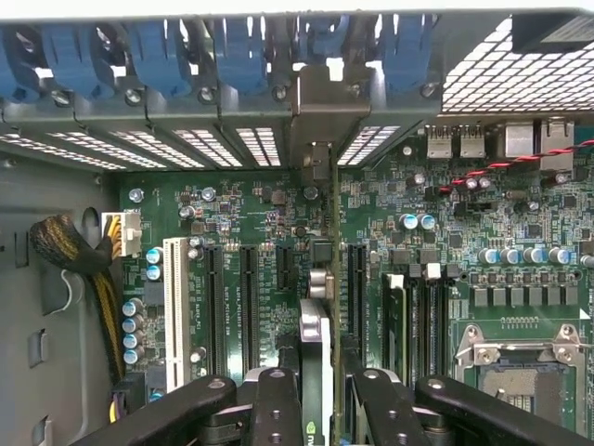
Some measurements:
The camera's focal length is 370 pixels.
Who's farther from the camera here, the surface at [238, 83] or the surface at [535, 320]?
The surface at [535, 320] lies farther out.
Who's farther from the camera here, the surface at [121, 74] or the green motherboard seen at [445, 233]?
The green motherboard seen at [445, 233] lies farther out.
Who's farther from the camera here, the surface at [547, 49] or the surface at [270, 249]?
The surface at [270, 249] lies farther out.
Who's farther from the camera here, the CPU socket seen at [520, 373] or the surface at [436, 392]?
The CPU socket seen at [520, 373] lies farther out.
